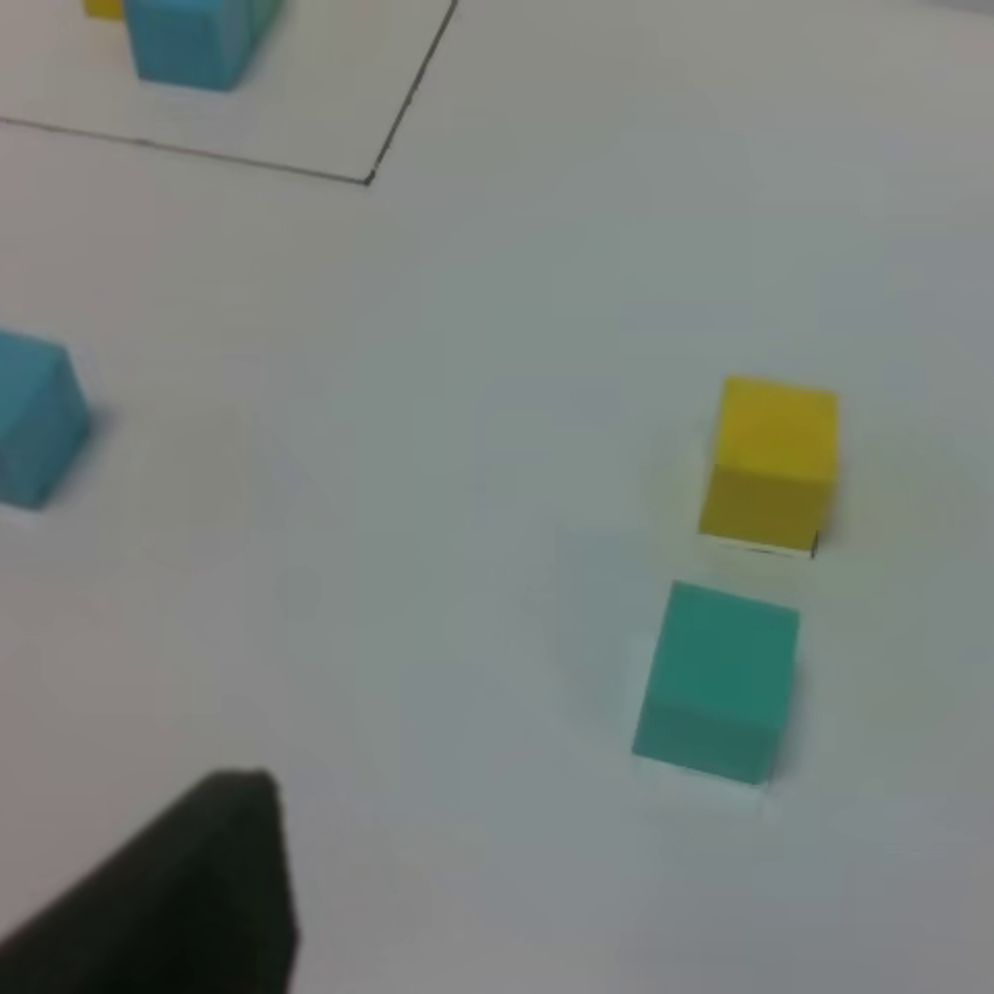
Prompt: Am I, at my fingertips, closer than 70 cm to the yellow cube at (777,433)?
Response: Yes

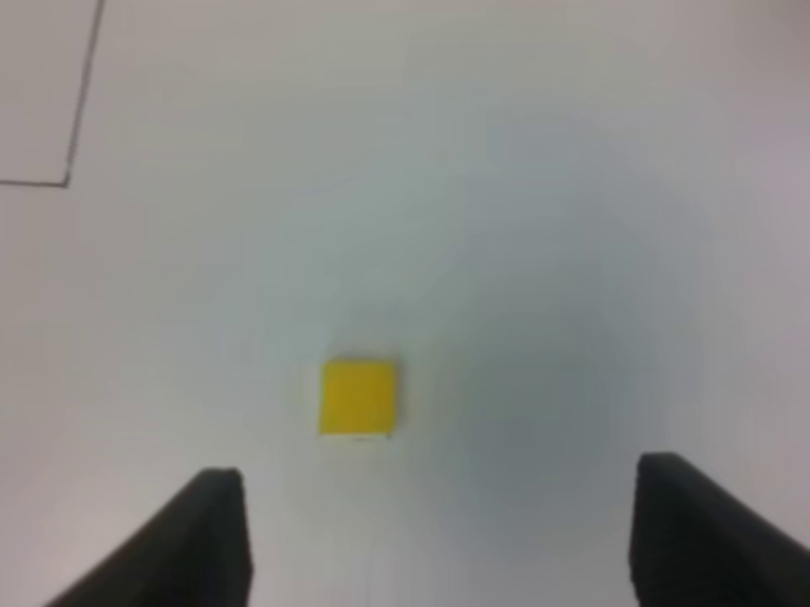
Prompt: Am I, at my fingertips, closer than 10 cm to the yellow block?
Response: No

